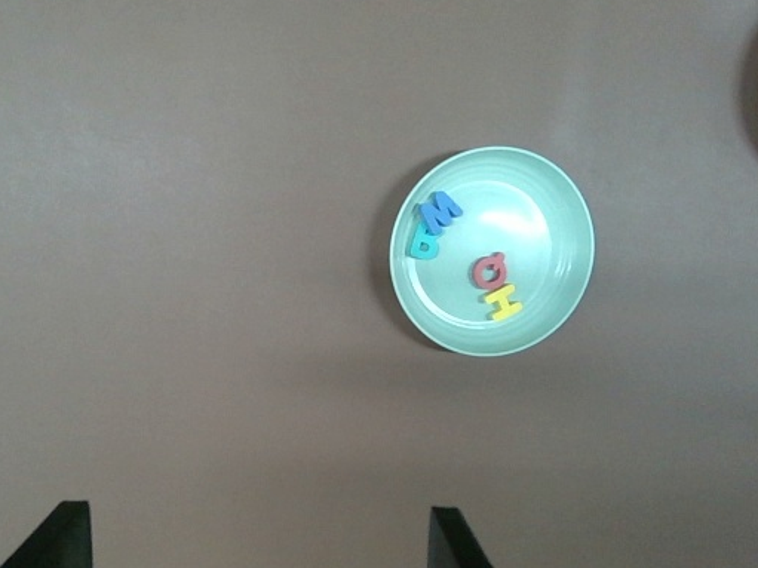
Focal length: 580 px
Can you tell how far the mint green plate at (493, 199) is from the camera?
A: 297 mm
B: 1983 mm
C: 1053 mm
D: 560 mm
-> D: 560 mm
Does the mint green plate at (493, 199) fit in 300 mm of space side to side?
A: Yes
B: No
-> A: Yes
